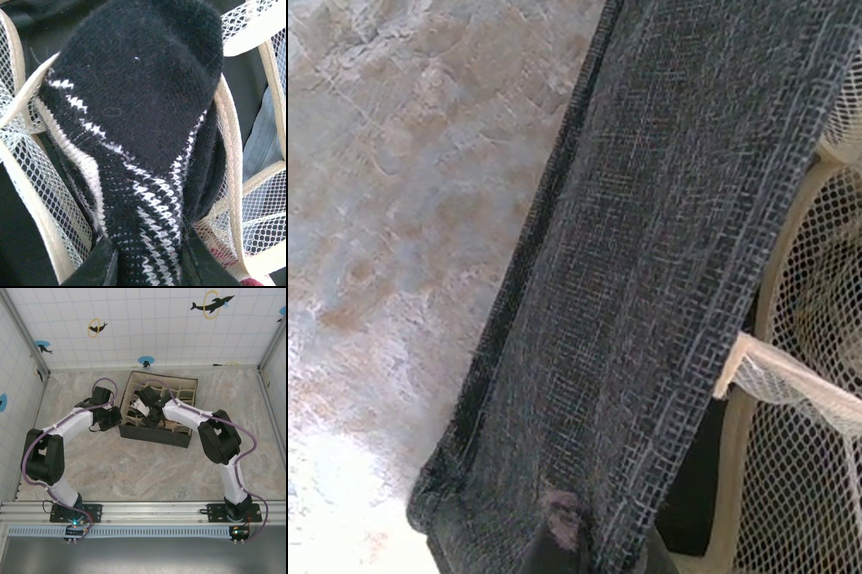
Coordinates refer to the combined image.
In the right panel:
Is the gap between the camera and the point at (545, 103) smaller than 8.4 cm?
No.
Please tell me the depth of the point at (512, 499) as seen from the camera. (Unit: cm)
The point at (512, 499) sits about 12.0 cm away.
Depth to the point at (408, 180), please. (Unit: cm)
It's 14.9 cm away.
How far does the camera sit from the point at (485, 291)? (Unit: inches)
Its depth is about 6.3 in.
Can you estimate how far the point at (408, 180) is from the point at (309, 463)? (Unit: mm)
67 mm
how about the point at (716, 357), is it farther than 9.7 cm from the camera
No.
